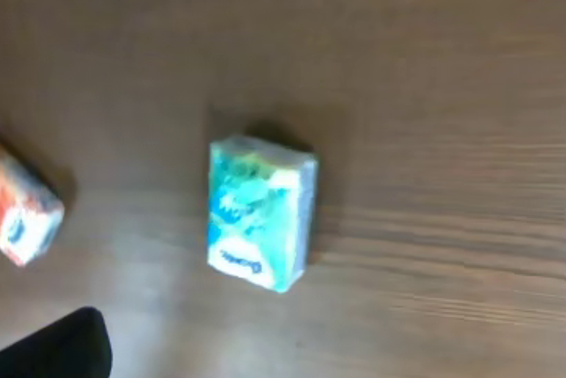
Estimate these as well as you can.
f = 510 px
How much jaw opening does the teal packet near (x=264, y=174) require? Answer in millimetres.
53 millimetres
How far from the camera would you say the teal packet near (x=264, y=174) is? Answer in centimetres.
25 centimetres
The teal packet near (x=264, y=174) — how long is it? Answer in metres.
0.08 metres
